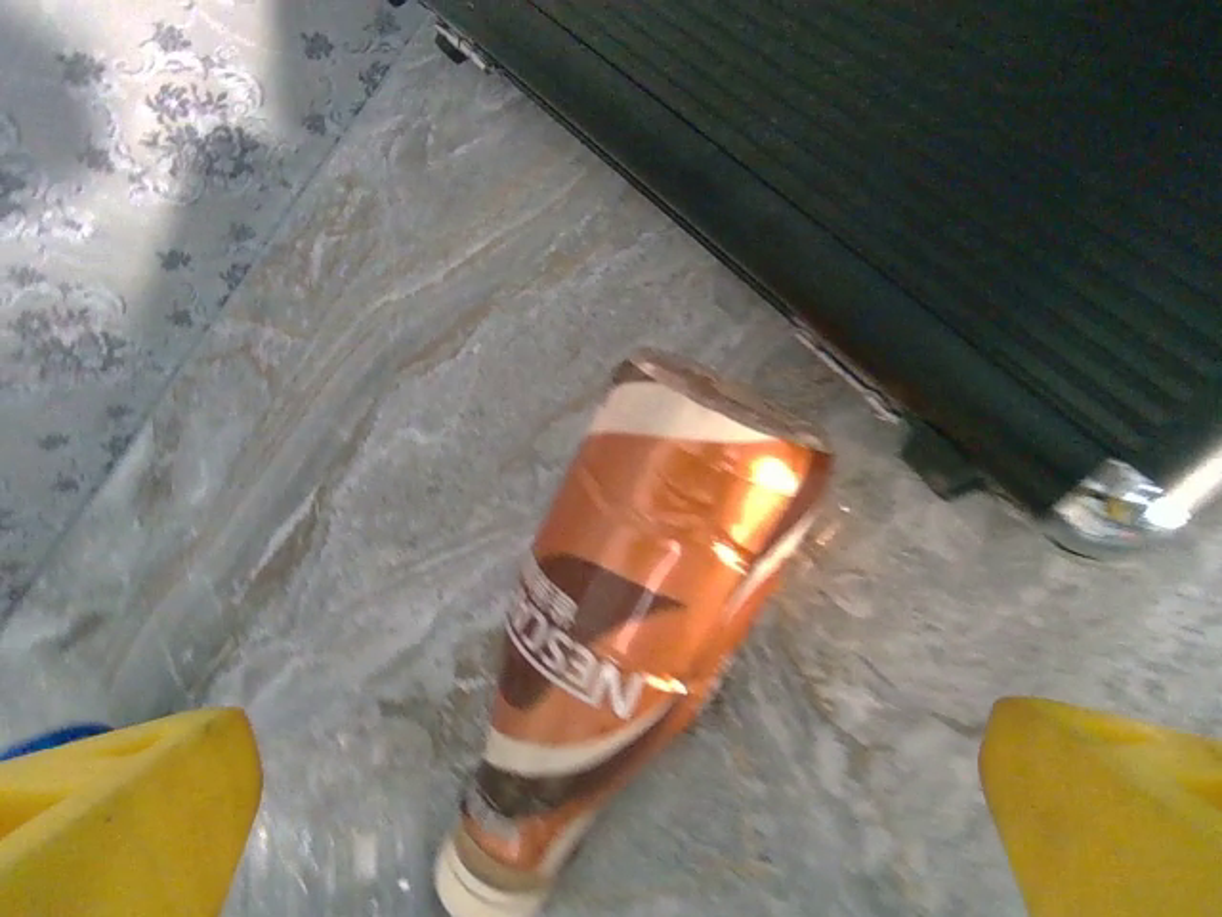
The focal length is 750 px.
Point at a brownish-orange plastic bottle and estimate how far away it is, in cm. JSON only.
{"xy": [640, 612], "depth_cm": 16.3}
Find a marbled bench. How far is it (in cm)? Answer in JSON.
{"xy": [325, 478], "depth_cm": 29.5}
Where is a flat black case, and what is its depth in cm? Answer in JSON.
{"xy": [917, 230], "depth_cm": 13.8}
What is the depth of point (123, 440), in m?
0.38
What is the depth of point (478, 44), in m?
0.22
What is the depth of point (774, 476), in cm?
15.7
